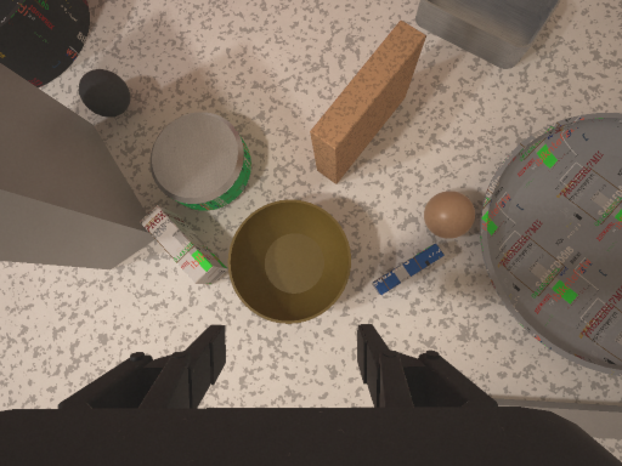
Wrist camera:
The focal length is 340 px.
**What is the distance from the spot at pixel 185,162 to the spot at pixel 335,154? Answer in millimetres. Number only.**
136

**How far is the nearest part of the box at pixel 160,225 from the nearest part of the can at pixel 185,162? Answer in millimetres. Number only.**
11

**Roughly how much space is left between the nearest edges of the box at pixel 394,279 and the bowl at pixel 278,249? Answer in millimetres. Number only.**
26

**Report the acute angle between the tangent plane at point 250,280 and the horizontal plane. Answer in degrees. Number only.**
55

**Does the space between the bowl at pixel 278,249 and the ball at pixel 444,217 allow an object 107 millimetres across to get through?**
Nope.

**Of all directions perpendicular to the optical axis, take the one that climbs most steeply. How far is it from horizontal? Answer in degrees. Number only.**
10

